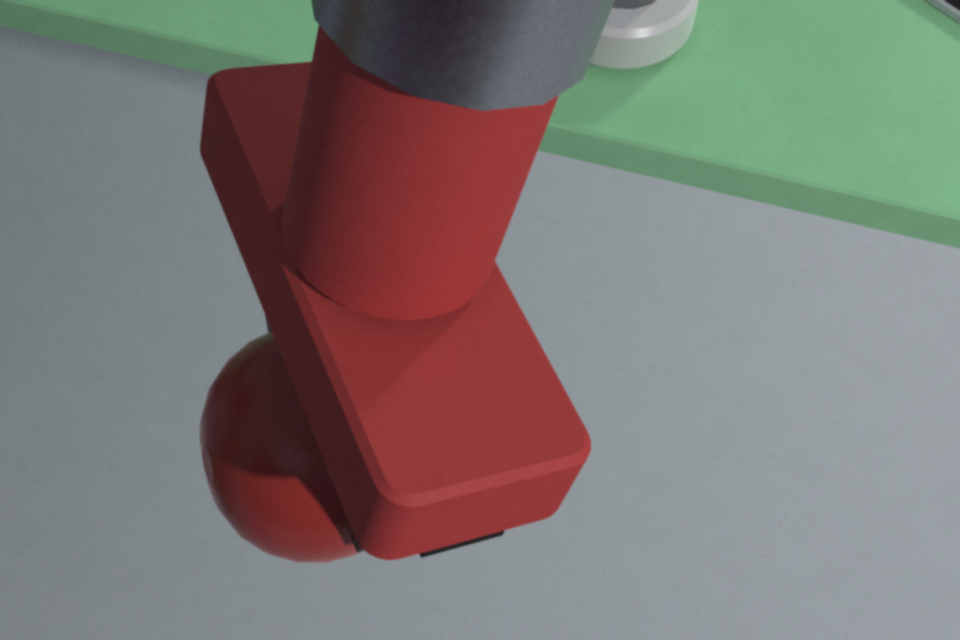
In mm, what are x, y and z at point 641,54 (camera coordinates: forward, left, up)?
(783, -101, 167)

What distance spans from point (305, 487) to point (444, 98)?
135mm

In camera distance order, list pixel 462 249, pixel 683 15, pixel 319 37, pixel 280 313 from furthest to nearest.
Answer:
pixel 683 15
pixel 280 313
pixel 462 249
pixel 319 37

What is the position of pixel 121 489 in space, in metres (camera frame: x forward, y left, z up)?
(1.579, 0.454, -0.215)

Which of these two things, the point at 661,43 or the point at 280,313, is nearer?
the point at 280,313

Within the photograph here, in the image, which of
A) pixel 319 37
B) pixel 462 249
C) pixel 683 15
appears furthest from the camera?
pixel 683 15

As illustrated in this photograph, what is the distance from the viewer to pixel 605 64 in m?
0.791

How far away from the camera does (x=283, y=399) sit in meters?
0.329

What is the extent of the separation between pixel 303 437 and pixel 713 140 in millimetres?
503

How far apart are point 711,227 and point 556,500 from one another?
5.136 feet

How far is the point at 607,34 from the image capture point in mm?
770

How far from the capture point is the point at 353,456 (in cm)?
26.7

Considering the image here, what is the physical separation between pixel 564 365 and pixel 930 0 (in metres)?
0.917

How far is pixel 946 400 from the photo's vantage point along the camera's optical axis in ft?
5.474

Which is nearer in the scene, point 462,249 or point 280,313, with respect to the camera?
point 462,249

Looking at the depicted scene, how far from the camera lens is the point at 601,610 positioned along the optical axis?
1.510 metres

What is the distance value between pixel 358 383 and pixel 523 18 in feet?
0.304

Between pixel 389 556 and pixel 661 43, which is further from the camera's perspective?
pixel 661 43

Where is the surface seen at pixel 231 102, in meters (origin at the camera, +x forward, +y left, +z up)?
(0.317, 0.063, 0.055)

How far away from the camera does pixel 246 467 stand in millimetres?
329

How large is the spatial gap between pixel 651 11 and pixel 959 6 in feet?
0.703

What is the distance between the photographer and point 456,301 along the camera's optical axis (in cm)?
28.5

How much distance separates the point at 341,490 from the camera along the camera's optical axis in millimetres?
278
